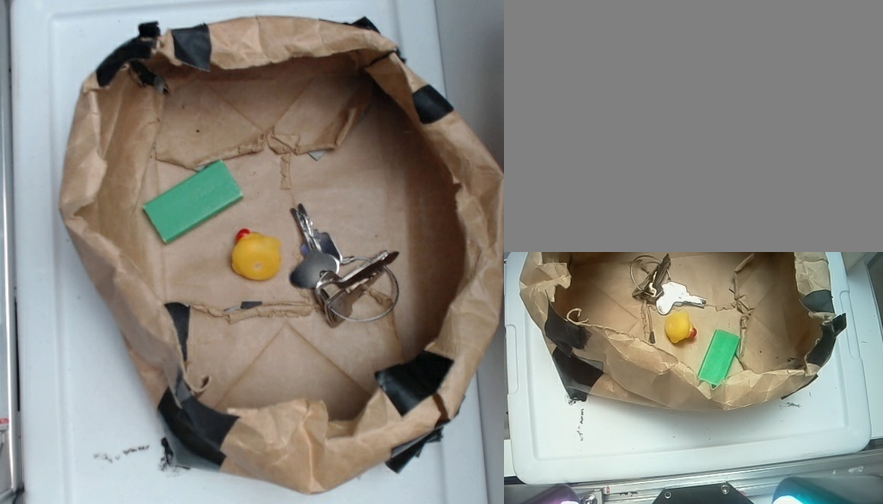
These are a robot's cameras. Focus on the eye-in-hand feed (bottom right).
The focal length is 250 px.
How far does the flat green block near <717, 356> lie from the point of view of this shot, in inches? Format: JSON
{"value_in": 10.8}
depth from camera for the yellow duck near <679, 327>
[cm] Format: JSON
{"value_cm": 27.1}
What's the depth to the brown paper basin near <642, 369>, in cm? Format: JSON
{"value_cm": 19.0}
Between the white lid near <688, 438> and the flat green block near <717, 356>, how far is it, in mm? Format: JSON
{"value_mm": 95}
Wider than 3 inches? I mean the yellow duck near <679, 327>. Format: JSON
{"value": false}
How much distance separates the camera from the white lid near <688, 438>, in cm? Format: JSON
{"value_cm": 28.3}
